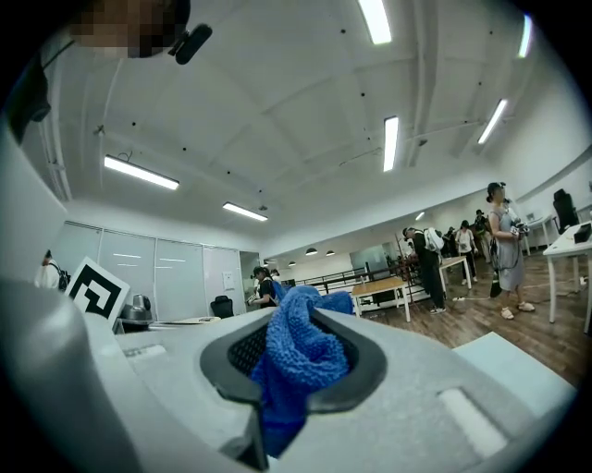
- I'd like to know the distance between pixel x=364, y=226 and pixel x=365, y=122. Give it in meters. A rough figure will do.
- approximately 2.4 m
- I'd like to know the distance between pixel x=257, y=252 and pixel x=334, y=203. Give it in meters. A rough figure will do.
- approximately 2.9 m
- I'd like to know the distance between pixel x=274, y=125 and pixel x=293, y=165. Give it in meters. A rough figure will do.
- approximately 1.1 m
- ok so pixel x=364, y=226 and pixel x=365, y=122, which one is further away from the camera in this shot
- pixel x=364, y=226
- How far is pixel x=293, y=165 from where the picture was taken? Give it in meters. A rough figure will do.
- approximately 3.0 m
- Compute the depth of pixel x=262, y=144 in camera coordinates. Give it in meters. A rough figure will do.
- approximately 2.3 m
- Pixel x=334, y=203 — depth? Give it in meters. A rough figure will do.
- approximately 3.9 m
